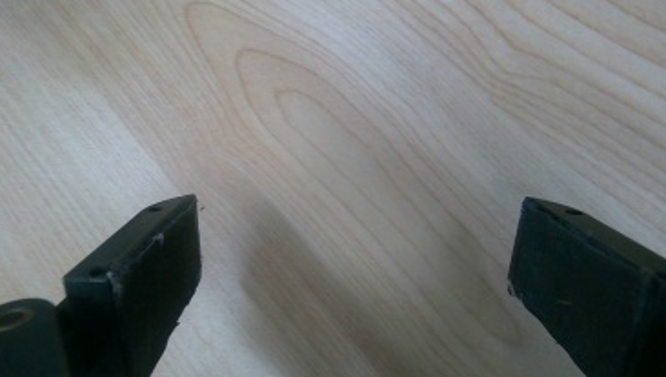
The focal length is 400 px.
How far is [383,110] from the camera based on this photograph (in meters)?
0.128

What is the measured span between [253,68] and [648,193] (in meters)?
0.126

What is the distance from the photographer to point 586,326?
73 mm

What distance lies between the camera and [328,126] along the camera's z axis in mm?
128

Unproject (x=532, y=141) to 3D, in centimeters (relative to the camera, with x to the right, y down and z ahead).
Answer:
(6.0, -1.4, 12.2)

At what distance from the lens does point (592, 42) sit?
0.127m

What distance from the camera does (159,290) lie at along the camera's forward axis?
0.073 m

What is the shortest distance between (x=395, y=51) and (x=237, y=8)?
0.193 feet

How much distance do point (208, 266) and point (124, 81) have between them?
0.075 m

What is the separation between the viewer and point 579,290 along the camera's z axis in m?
0.074

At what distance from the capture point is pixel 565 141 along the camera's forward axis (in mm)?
121

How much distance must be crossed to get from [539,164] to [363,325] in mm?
70

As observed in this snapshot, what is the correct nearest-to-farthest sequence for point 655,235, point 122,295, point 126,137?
point 122,295 < point 655,235 < point 126,137

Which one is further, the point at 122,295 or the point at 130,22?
the point at 130,22

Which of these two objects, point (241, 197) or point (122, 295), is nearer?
point (122, 295)

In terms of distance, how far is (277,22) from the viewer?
139mm

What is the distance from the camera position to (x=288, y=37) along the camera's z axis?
13.7 cm

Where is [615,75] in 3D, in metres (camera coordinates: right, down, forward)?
(0.086, -0.034, 0.124)

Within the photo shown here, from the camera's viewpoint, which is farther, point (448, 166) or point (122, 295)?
point (448, 166)

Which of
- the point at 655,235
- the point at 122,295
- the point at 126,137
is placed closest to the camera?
the point at 122,295

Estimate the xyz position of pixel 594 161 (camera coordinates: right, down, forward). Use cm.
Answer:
(7.6, -0.8, 11.9)
